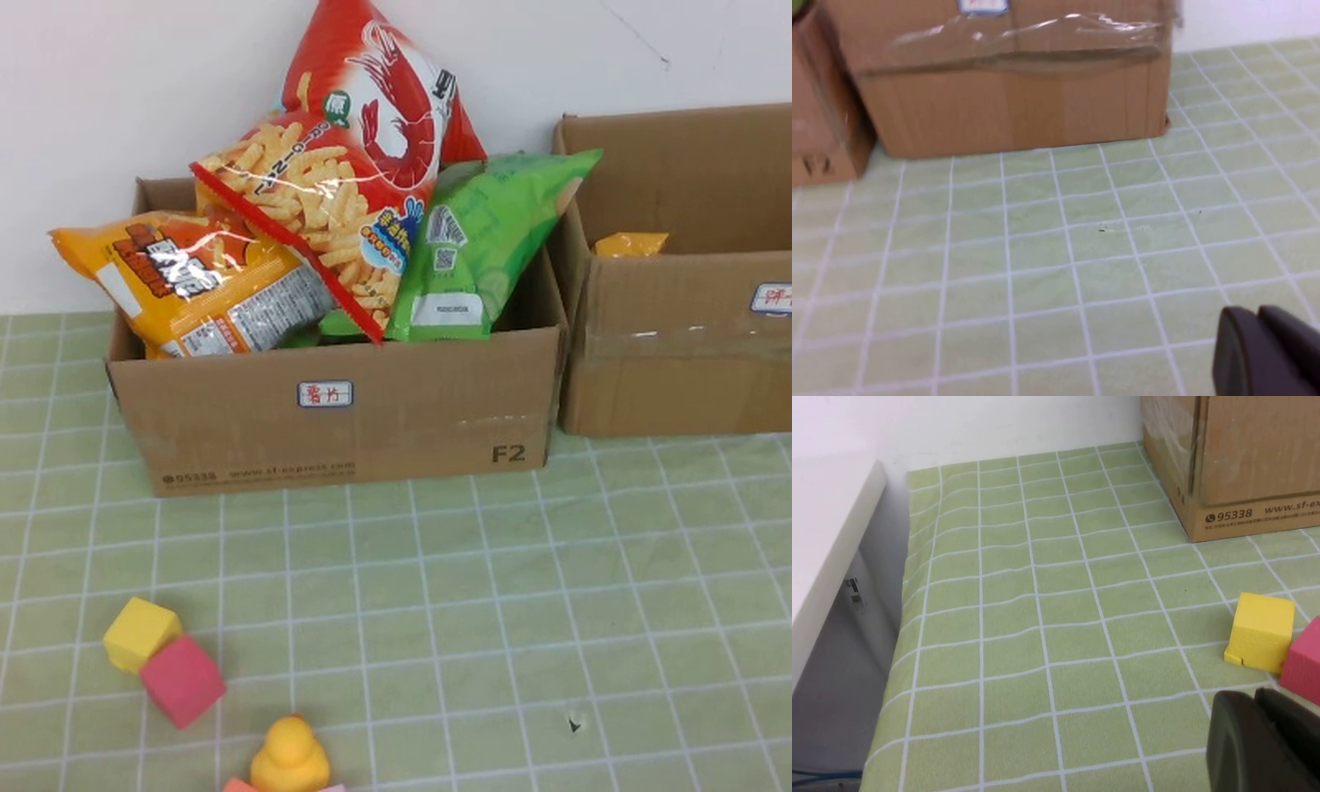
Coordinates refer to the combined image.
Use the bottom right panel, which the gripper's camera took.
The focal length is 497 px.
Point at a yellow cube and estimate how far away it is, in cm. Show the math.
Location: (1261, 632)
Endpoints: (1253, 668), (1269, 596)
Span in pixels = √((1269 - 1253)² + (668 - 596)²) = 74 px
Real span ≈ 5.1 cm
Distance = focal length · real span / span in pixels = 497 · 5.1 / 74 = 34.3 cm
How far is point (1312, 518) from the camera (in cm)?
44.5
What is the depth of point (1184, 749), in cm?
30.7
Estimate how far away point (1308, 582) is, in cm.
40.6
